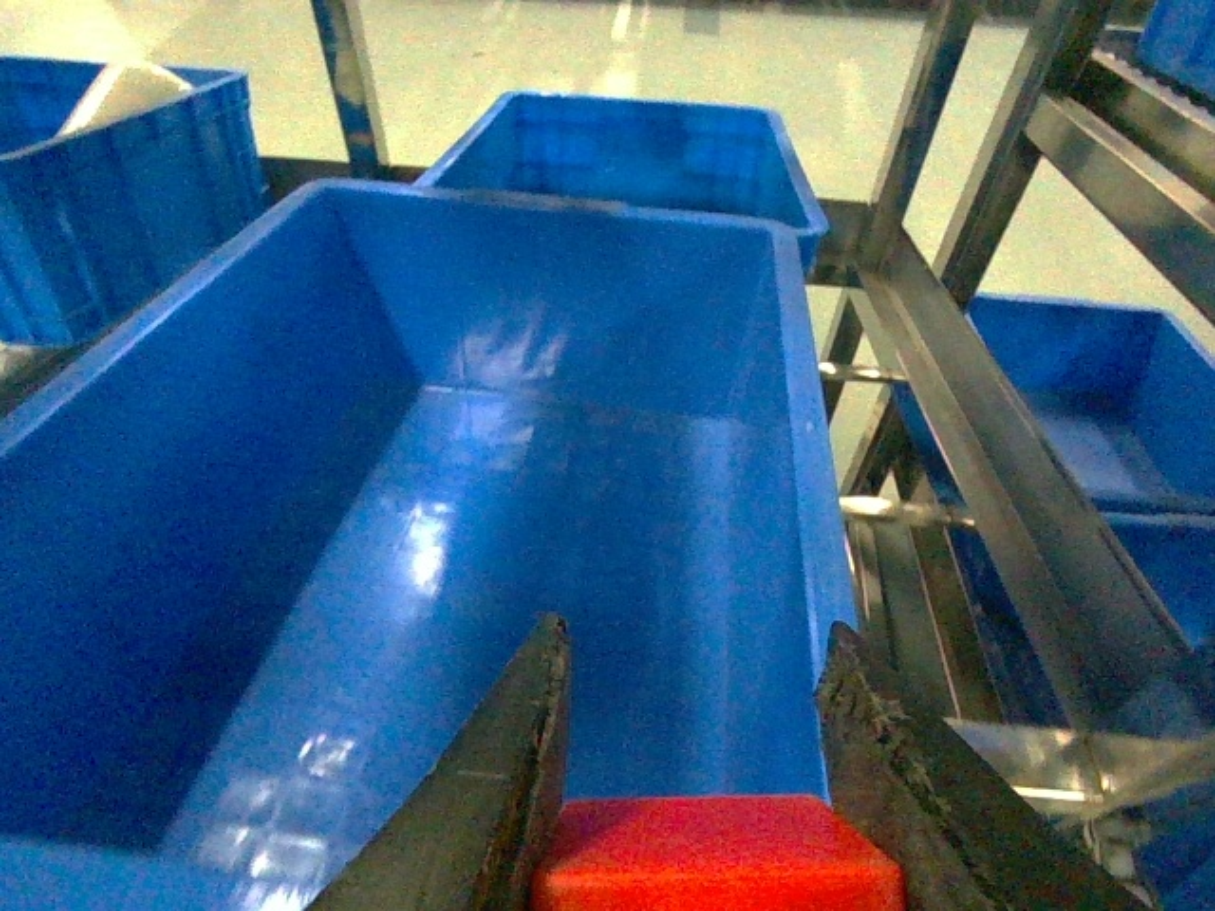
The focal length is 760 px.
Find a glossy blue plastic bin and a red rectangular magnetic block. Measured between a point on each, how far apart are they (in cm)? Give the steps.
Glossy blue plastic bin: at (475, 494), depth: about 55.9 cm
Red rectangular magnetic block: at (712, 855), depth: about 6.9 cm
Offset across the image: about 11.7 cm
Depth offset = 55.9 - 6.9 = 49.0 cm
Distance = sqrt(offset across the image^2 + depth offset^2) = sqrt(11.7^2 + 49.0^2) = 50.4 cm
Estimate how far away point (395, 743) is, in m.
0.40
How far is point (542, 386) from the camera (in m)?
0.64
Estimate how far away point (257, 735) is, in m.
0.40
